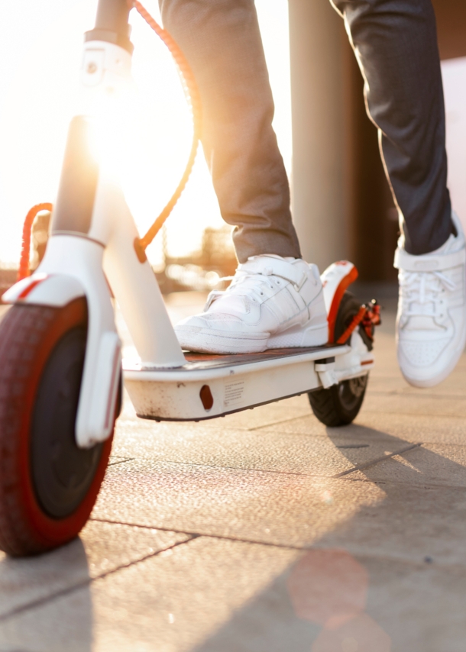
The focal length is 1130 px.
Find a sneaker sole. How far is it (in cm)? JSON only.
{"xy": [251, 342], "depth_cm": 167.4}
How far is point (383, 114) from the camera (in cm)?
185.2
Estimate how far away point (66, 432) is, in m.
1.302
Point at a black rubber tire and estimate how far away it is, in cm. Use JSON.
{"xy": [344, 391], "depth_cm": 207.4}
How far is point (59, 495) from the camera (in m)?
1.307
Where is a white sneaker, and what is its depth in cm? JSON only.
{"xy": [260, 311], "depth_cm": 169.1}
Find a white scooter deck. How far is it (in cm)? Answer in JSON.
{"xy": [240, 381], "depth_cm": 157.6}
